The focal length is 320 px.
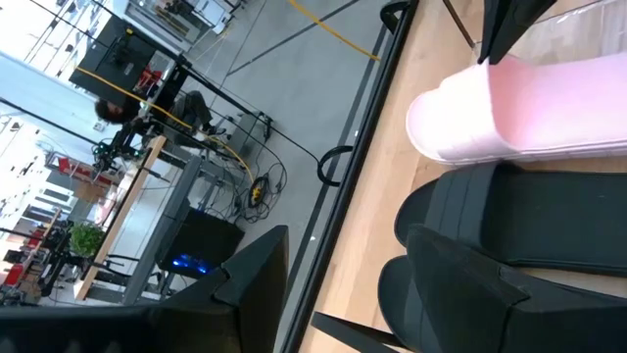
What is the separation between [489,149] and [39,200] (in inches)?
152.60

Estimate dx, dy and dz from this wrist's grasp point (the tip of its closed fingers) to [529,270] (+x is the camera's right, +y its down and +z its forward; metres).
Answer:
(0.166, 0.055, 0.149)

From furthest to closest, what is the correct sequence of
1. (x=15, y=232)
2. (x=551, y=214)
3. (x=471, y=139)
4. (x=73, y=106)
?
1. (x=73, y=106)
2. (x=15, y=232)
3. (x=471, y=139)
4. (x=551, y=214)

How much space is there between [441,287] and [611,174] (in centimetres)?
25.9

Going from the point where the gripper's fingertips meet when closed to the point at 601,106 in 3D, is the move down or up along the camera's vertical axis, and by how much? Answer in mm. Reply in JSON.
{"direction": "up", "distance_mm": 84}

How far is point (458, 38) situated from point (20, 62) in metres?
4.212

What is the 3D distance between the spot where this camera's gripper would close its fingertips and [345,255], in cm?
40.8

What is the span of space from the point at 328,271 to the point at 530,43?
16.51 inches

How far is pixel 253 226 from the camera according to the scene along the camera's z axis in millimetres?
2456

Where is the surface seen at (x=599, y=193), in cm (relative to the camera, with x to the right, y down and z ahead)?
(22.1, 1.1, 24.5)

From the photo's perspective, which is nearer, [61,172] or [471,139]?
[471,139]

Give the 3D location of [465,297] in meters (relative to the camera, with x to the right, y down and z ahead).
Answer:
(0.034, 0.026, 0.071)

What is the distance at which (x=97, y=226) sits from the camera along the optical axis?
2.286m

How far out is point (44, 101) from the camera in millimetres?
3245

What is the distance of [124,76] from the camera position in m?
2.371

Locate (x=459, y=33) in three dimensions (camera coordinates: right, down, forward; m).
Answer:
(0.244, -0.248, 0.534)

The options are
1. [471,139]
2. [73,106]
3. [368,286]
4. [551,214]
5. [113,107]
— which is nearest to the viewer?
[551,214]

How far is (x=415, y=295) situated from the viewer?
11.74 inches

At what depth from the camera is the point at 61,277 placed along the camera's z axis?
235.9 cm

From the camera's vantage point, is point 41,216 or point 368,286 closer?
point 368,286

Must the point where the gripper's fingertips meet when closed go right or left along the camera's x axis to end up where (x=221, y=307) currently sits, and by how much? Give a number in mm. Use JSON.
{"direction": "left", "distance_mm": 27}

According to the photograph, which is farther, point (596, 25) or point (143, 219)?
point (143, 219)

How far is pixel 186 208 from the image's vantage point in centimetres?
238.3

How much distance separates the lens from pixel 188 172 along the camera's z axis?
2555 millimetres

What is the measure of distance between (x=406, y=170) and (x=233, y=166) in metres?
2.676

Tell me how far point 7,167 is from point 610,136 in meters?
4.052

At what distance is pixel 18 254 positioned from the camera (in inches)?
113.19
